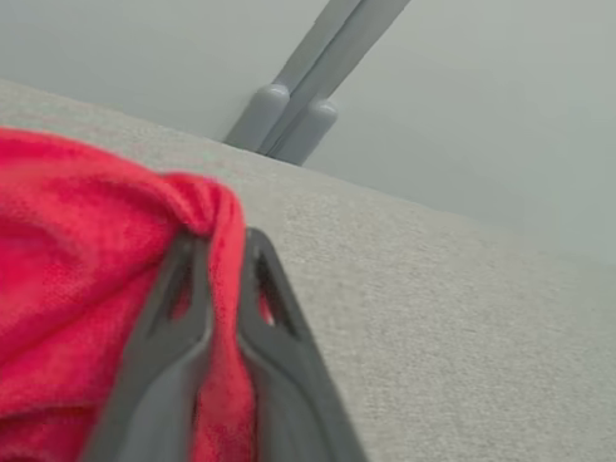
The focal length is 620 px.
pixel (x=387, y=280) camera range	33.5 cm
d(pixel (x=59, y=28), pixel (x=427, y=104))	40.4 cm
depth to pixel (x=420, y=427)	27.8 cm
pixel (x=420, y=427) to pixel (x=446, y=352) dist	5.5 cm
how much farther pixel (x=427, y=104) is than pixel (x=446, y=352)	38.9 cm
